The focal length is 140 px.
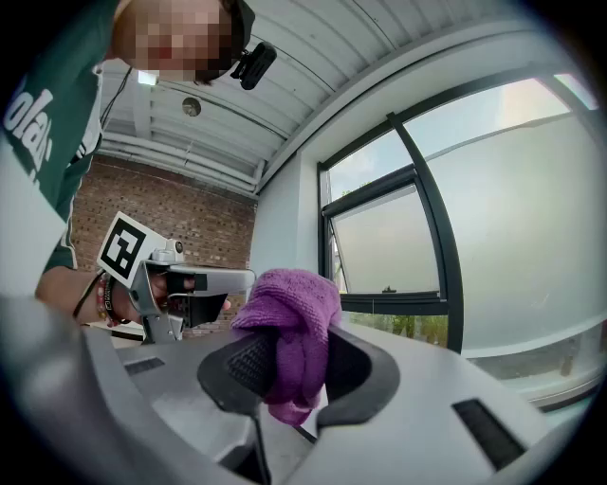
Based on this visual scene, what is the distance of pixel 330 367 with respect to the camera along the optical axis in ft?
0.251

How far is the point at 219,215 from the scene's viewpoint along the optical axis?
1.690m

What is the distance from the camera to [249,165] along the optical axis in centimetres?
190.0

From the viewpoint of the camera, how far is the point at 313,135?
1255 mm

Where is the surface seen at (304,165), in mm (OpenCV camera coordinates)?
(27, -816, 1326)

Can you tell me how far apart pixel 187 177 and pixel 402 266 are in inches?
98.52

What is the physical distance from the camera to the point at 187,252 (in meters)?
1.379

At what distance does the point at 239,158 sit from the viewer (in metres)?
1.743

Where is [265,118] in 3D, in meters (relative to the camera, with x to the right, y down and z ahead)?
(-0.407, -1.404, 1.242)

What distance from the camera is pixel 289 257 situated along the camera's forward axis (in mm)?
1137

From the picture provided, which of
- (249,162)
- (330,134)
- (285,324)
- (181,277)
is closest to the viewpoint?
(285,324)

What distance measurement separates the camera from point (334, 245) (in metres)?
1.290

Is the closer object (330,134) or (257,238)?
(330,134)

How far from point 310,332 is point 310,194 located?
132.8 cm

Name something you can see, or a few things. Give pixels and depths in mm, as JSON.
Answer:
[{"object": "cloth", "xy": [289, 337], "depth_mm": 83}]

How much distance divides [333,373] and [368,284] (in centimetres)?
117.2

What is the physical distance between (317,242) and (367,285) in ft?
1.821

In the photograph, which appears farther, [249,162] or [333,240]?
[249,162]
